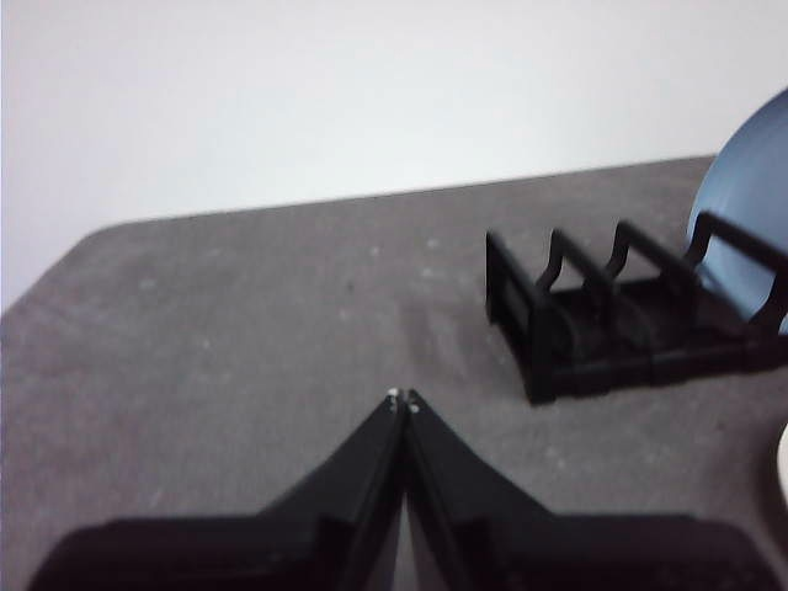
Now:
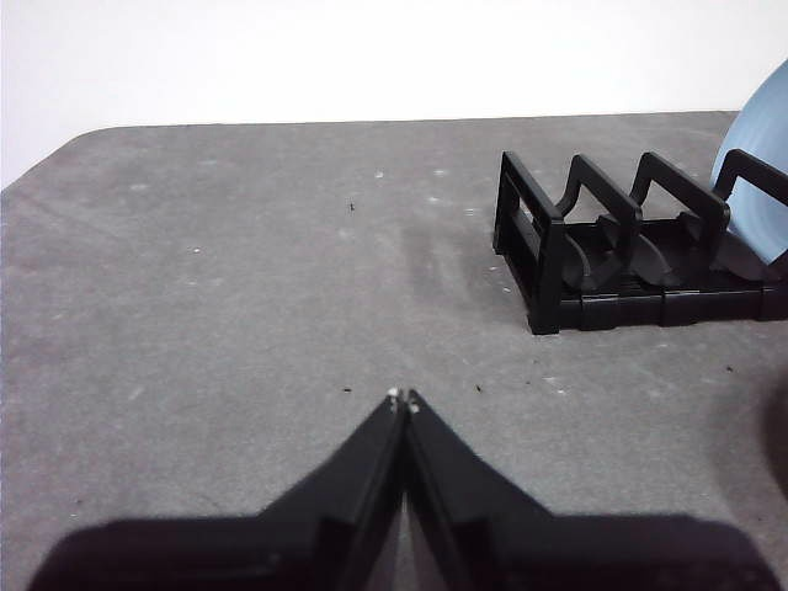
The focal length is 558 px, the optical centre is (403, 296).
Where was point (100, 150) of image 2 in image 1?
[109, 248]
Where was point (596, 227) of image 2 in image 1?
[583, 293]
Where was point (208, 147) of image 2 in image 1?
[212, 236]
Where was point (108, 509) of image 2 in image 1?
out of view
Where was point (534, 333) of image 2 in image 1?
[533, 403]
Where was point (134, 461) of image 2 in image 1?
hidden
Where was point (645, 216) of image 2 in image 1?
[628, 277]
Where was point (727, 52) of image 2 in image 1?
[695, 103]
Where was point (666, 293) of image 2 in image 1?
[653, 355]
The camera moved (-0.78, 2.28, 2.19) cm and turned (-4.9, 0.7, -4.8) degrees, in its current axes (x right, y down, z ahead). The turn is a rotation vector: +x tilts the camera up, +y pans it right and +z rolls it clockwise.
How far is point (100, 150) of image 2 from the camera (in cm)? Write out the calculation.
In image 1: (109, 248)
Lens distortion: small
With the camera's turn undone = (109, 248) rotated by (4.9, -0.7, 4.8) degrees = (103, 174)
Parallax in y = 174 - 150 = 24 px
Pixels from centre = 174 - 296 = -122 px
Depth = (focal length · move down - pixels from centre · move ahead) / parallax = (558 · 2.28 - (-122) · 2.19) / 24 = (1272.24 - (-267.18)) / 24 = 1539.42 / 24 = 64.1 cm
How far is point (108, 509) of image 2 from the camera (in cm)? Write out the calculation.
In image 1: out of view, so can't triangulate
Depth by eye ≈ 24.7 cm
